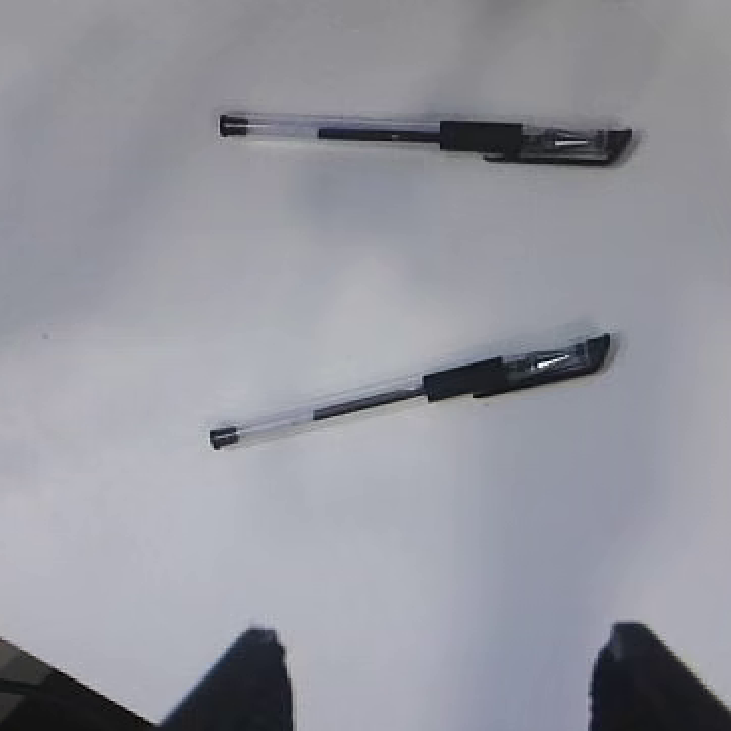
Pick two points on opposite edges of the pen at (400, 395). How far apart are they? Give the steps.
Real size ~ 14.9 cm
Edge pixels: (211, 435), (606, 353)
Apparent size = sqrt((606 - 211)**2 + (435 - 353)**2) = 403 px
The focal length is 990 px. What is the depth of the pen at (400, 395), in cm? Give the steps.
Distance = focal length * real size / apparent size = 990 * 14.9 / 403 = 36.6 cm
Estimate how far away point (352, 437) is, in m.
0.368
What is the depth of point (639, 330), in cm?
35.3
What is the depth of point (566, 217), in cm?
35.8
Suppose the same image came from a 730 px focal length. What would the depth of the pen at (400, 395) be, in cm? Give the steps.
Distance = focal length * real size / apparent size = 730 * 14.9 / 403 = 27.0 cm
